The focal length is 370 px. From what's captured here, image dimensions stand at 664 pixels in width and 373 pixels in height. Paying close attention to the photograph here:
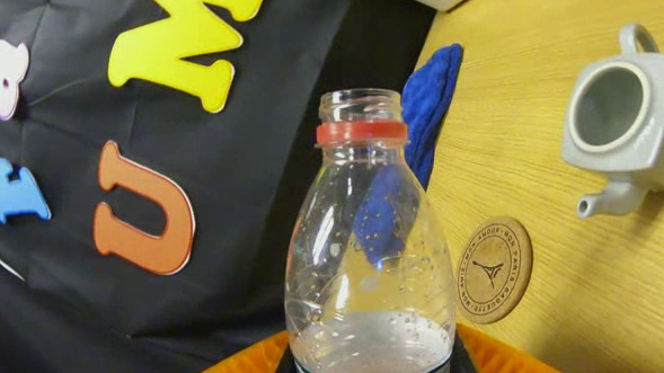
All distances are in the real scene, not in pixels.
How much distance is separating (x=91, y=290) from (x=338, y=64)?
84.5 cm

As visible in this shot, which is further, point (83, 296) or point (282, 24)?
point (83, 296)

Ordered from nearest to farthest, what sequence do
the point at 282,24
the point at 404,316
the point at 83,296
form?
the point at 404,316, the point at 282,24, the point at 83,296

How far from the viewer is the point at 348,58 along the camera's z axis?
2.055ft

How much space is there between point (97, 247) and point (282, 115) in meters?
0.593

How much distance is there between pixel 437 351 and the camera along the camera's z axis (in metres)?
0.097

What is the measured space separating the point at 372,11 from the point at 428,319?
0.660m

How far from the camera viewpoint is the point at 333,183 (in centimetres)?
10.3

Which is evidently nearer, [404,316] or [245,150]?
[404,316]

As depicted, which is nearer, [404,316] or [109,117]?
[404,316]

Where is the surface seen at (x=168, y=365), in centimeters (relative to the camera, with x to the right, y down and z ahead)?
(-40.1, 47.4, 68.2)

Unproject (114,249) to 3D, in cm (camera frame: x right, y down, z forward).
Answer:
(-52.9, 17.1, 73.5)

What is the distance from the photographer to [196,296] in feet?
2.425

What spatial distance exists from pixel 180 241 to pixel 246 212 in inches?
6.94

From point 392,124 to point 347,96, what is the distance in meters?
0.016

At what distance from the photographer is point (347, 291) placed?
0.097 meters

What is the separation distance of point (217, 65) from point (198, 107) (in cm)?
9.8

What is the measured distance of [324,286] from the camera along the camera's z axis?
3.89 inches

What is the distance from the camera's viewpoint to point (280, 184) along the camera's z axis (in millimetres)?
687

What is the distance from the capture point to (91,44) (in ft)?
1.994

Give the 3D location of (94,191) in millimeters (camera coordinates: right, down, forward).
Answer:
(-567, 14, 712)

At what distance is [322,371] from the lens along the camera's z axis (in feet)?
0.316

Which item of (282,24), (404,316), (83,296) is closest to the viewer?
(404,316)
